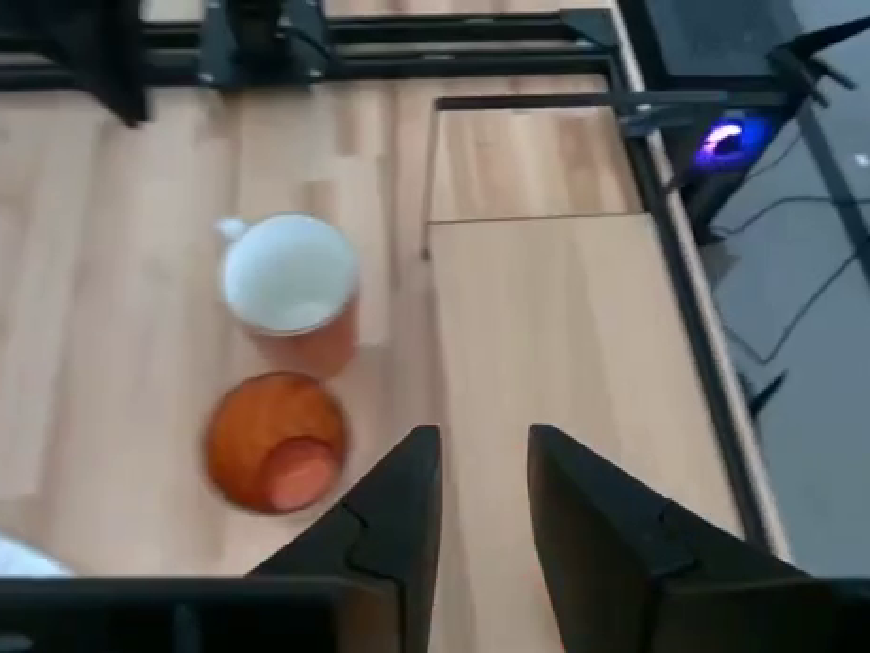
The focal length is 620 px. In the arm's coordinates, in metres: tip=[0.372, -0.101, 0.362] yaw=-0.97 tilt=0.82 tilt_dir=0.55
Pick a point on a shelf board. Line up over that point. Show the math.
Shelf board: pixel (553, 284)
Spot straight below the gripper: (425, 603)
Offset right in the picture ~ 0.102 m
Offset up in the picture ~ 0.238 m
Picture right, in the arm's axes = (cos(yaw), sin(yaw)) = (cos(-0.97), sin(-0.97)) = (0.565, -0.825)
Picture up, in the arm's axes = (-sin(yaw), cos(yaw)) = (0.825, 0.565)
Move = offset right * picture right + offset up * picture up = 0.102 * (0.565, -0.825) + 0.238 * (0.825, 0.565) = (0.254, 0.050) m
Target = tip + move = (0.372, -0.101) + (0.254, 0.050) = (0.626, -0.051) m
Distance to move = sqrt(0.254**2 + 0.050**2) = 0.259 m
Lined up already (within 0.02 m)? 0.259 >= 0.02, so no
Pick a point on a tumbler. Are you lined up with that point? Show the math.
Tumbler: pixel (274, 444)
Spot straight below the gripper: (425, 603)
Offset right in the picture ~ -0.110 m
Offset up in the picture ~ 0.101 m
Picture right, in the arm's axes = (cos(yaw), sin(yaw)) = (cos(-0.97), sin(-0.97)) = (0.565, -0.825)
Picture up, in the arm's axes = (-sin(yaw), cos(yaw)) = (0.825, 0.565)
Move = offset right * picture right + offset up * picture up = -0.110 * (0.565, -0.825) + 0.101 * (0.825, 0.565) = (0.021, 0.148) m
Target = tip + move = (0.372, -0.101) + (0.021, 0.148) = (0.393, 0.047) m
Distance to move = sqrt(0.021**2 + 0.148**2) = 0.149 m
Lined up (within 0.02 m)? 0.149 >= 0.02, so no
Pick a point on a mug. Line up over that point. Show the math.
Mug: pixel (289, 274)
Spot straight below the gripper: (425, 603)
Offset right in the picture ~ -0.097 m
Offset up in the picture ~ 0.195 m
Picture right, in the arm's axes = (cos(yaw), sin(yaw)) = (cos(-0.97), sin(-0.97)) = (0.565, -0.825)
Picture up, in the arm's axes = (-sin(yaw), cos(yaw)) = (0.825, 0.565)
Move = offset right * picture right + offset up * picture up = -0.097 * (0.565, -0.825) + 0.195 * (0.825, 0.565) = (0.106, 0.190) m
Target = tip + move = (0.372, -0.101) + (0.106, 0.190) = (0.478, 0.089) m
Distance to move = sqrt(0.106**2 + 0.190**2) = 0.218 m
Lined up already (within 0.02 m)? 0.218 >= 0.02, so no
